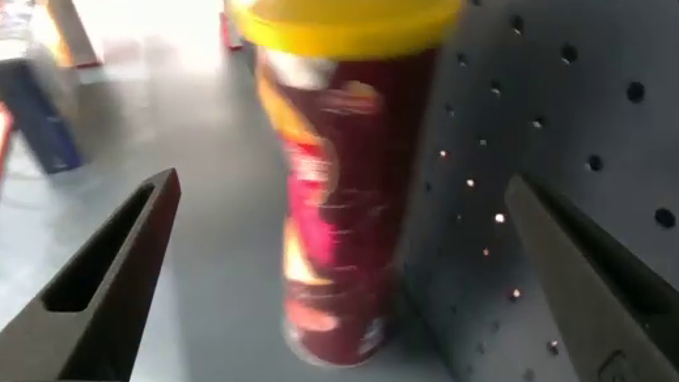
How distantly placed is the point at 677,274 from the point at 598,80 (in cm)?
6.2

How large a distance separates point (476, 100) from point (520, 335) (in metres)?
0.107

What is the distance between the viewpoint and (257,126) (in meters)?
0.457

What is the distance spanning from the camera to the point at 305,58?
0.131 m

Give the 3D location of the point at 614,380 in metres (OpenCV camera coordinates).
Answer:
(0.052, 0.036, 0.083)

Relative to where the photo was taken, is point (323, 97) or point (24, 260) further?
point (24, 260)

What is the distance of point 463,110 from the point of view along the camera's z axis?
0.198 meters

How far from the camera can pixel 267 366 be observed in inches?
10.52

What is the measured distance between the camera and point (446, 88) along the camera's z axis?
204 mm

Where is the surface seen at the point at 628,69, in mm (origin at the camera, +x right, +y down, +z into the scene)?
(83, -35, 128)

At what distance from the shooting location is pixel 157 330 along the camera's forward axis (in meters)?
0.277

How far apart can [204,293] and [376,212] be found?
178 millimetres

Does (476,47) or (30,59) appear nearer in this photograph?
(476,47)

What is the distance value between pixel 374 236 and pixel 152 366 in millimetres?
178

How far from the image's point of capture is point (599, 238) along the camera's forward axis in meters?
0.098

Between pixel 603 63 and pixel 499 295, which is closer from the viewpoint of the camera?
pixel 603 63

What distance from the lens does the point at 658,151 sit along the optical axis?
0.126m

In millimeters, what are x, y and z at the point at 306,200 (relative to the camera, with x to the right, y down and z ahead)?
(-14, 4, 174)

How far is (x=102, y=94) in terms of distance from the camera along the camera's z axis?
0.470 meters

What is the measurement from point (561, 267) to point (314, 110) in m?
0.085

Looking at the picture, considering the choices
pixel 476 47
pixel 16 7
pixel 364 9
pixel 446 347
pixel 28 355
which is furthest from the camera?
pixel 16 7

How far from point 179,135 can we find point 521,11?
0.357 metres

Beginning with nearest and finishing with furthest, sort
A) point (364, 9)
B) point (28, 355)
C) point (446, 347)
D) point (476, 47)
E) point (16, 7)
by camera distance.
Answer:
1. point (28, 355)
2. point (364, 9)
3. point (476, 47)
4. point (446, 347)
5. point (16, 7)
